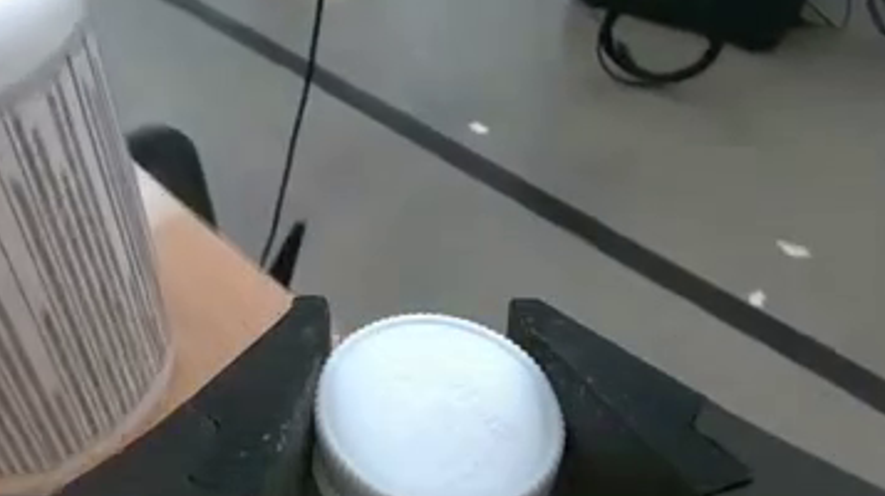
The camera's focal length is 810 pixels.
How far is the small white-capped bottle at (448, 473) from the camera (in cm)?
8.0
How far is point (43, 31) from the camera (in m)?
0.121
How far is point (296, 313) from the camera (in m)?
0.101
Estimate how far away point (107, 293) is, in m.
0.150
